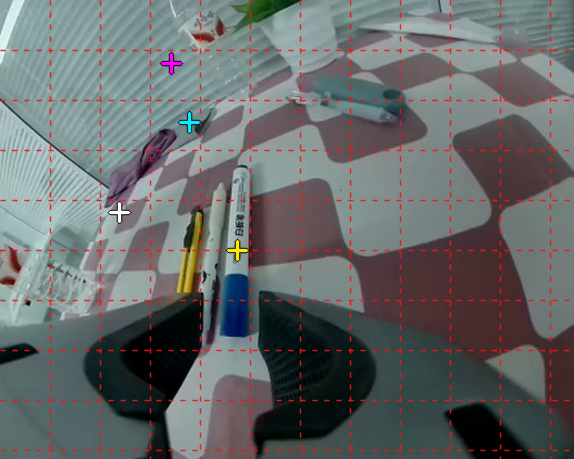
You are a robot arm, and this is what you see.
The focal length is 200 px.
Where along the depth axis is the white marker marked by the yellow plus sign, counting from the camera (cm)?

13.4

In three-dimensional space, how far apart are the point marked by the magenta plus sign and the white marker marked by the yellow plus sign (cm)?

43.1

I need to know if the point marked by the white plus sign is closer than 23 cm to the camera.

No.

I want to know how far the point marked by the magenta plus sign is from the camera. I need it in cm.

26.9

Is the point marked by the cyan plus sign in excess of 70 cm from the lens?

No.

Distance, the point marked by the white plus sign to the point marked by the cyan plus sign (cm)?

24.0

